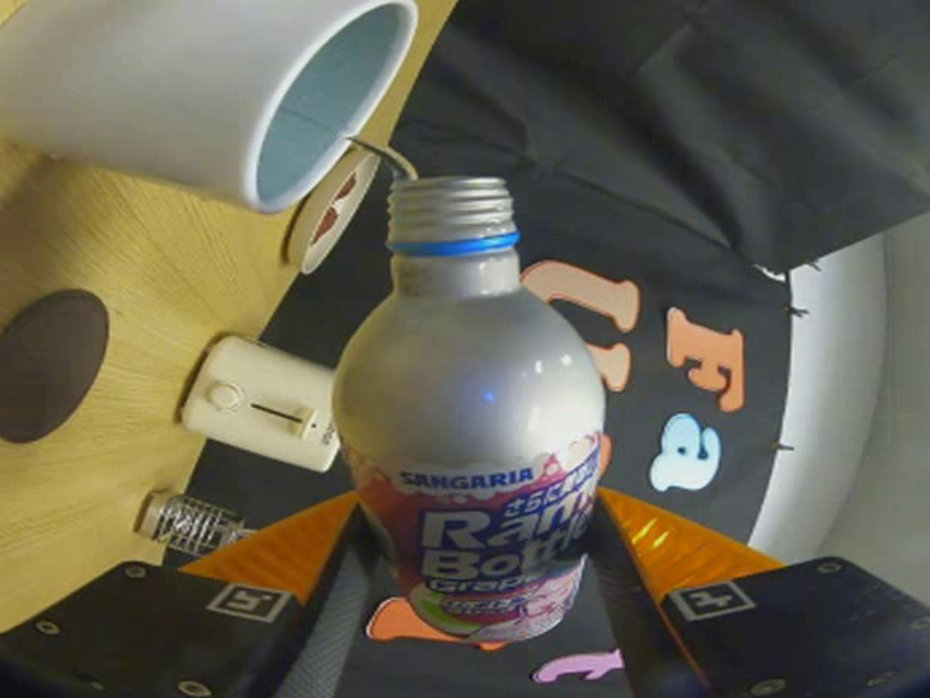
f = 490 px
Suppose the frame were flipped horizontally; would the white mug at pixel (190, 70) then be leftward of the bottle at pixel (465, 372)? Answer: no
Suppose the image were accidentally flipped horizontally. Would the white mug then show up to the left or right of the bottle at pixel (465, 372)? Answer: right
